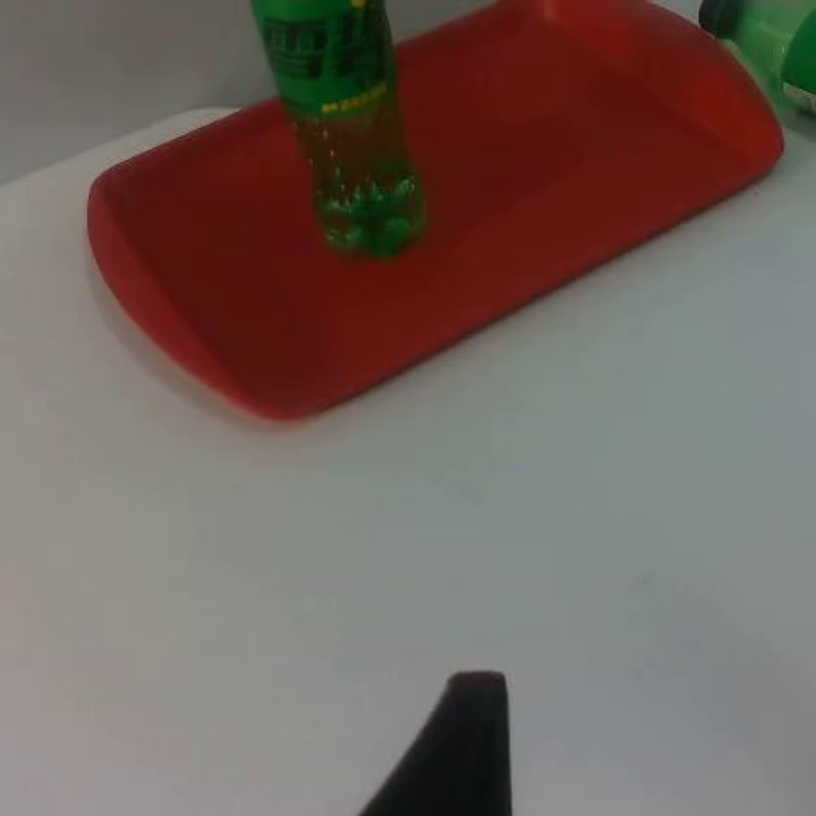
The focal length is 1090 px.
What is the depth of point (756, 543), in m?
0.474
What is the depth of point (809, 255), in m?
0.590
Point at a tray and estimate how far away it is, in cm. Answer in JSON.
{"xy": [548, 178], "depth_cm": 64.6}
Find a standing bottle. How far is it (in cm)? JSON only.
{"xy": [344, 125], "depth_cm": 54.2}
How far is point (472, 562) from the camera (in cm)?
47.9
